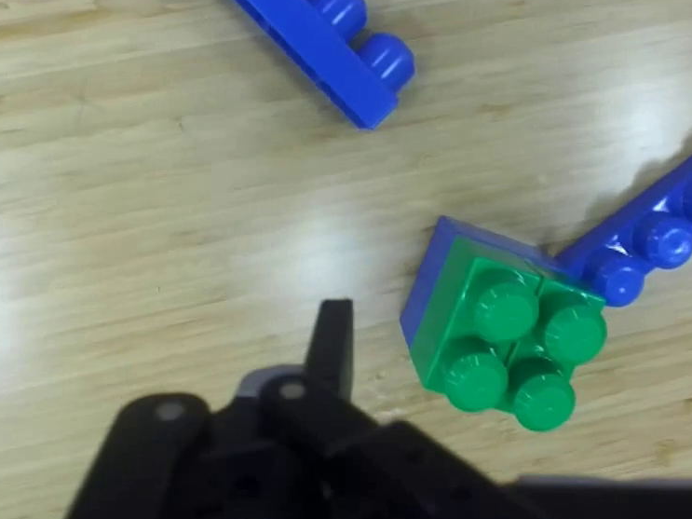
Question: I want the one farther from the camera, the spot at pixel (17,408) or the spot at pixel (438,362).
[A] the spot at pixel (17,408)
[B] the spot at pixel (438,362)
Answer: [A]

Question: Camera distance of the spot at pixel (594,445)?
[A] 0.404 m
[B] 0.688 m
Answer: [A]

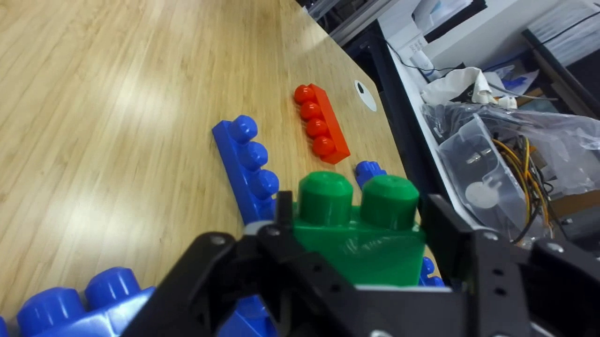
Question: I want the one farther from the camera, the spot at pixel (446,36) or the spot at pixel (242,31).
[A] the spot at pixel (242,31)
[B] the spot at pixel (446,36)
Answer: [B]

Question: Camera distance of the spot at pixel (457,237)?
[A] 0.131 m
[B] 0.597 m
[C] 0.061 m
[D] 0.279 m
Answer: [A]

